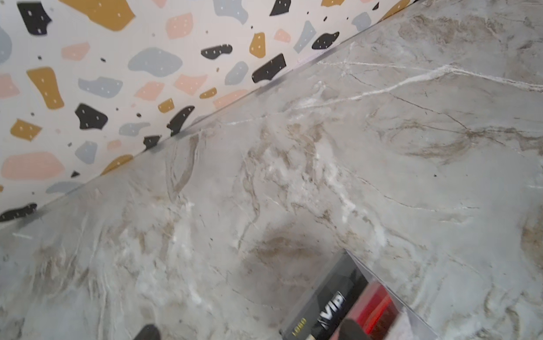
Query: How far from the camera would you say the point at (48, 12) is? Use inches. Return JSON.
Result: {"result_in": 9.2}
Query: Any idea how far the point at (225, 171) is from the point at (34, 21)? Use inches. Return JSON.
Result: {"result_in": 9.2}
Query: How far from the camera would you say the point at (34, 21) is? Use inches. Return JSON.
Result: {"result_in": 9.2}
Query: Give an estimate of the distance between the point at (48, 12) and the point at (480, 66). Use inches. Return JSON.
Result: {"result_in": 19.9}
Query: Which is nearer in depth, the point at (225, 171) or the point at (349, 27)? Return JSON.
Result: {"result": "point at (225, 171)"}
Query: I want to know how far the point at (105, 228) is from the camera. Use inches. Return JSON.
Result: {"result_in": 14.1}
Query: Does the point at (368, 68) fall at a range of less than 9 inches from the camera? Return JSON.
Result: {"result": false}
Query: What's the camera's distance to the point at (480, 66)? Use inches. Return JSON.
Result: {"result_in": 16.8}
